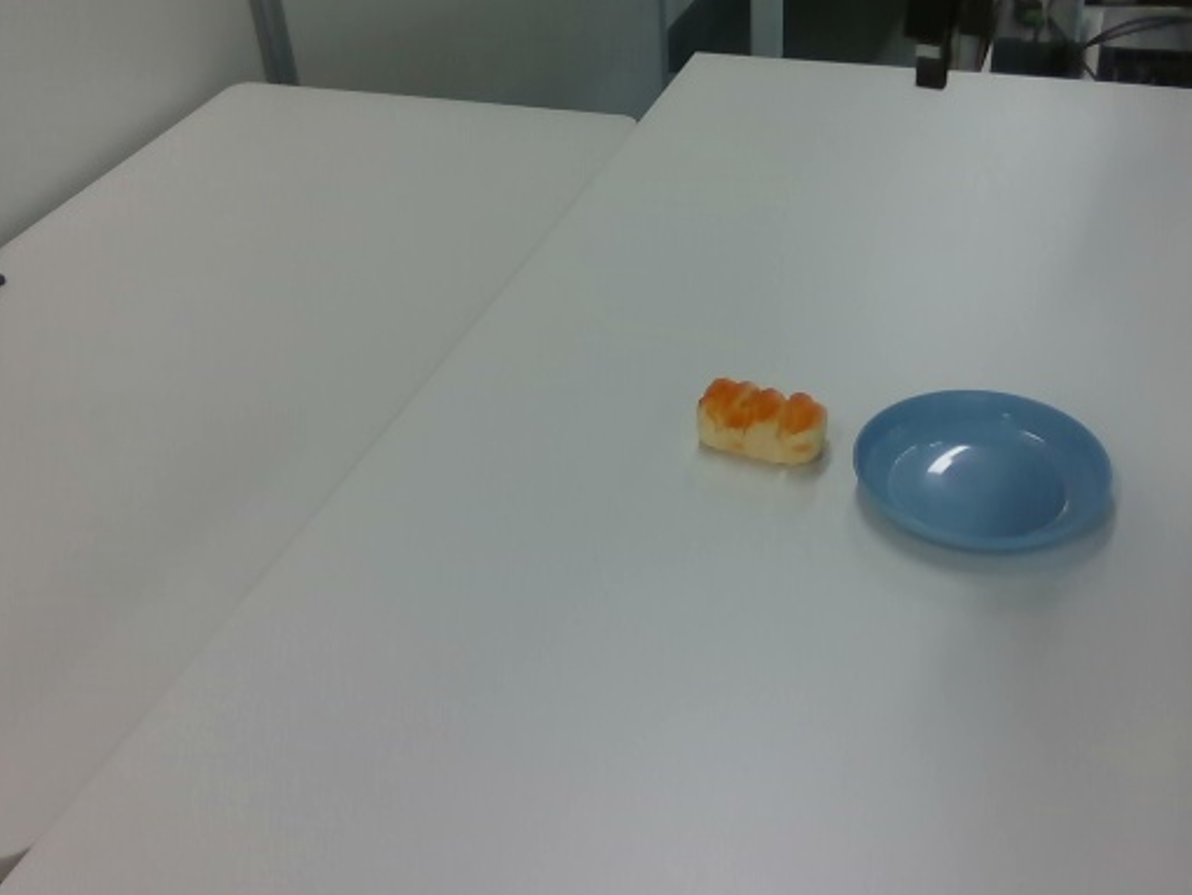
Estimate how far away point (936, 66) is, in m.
0.984
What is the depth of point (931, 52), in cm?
98.2
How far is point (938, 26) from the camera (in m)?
0.948
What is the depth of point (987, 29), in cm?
105.5
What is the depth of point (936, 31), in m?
0.950
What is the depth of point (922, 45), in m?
0.980
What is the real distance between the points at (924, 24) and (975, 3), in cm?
11.8
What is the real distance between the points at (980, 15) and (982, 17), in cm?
0.2
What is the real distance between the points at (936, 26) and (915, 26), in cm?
1.6
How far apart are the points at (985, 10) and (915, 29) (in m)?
0.122
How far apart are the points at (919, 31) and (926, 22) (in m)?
0.008
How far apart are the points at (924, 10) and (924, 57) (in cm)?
3.1
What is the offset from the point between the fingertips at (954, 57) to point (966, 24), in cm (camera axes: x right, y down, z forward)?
1.5, -3.2, 2.7
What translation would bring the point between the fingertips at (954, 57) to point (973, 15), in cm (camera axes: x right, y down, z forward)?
1.9, -3.6, 1.9
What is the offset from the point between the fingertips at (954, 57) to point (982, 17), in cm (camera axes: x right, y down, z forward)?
2.5, -3.4, 1.7
